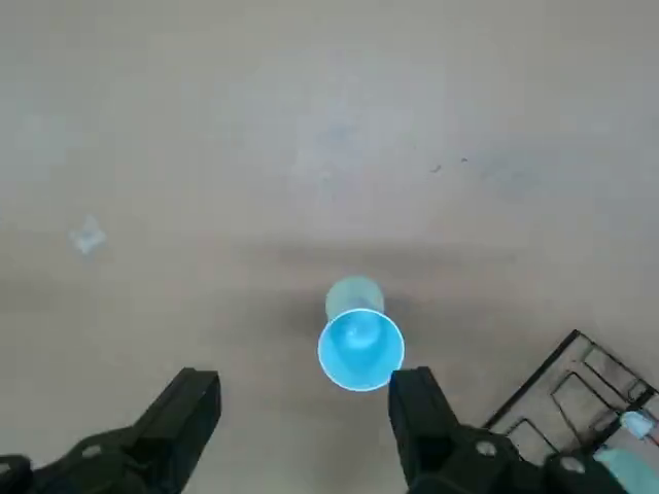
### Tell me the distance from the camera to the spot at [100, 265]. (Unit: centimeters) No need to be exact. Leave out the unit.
52

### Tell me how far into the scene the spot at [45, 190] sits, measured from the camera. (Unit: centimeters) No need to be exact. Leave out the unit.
51

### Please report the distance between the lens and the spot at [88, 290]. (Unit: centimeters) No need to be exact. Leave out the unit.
53

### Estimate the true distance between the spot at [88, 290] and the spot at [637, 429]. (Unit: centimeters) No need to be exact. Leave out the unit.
64

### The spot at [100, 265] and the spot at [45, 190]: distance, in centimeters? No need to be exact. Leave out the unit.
12

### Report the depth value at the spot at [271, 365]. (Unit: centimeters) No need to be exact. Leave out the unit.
53

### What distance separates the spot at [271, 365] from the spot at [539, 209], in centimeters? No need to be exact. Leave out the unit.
40

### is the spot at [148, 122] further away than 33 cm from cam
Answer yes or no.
yes

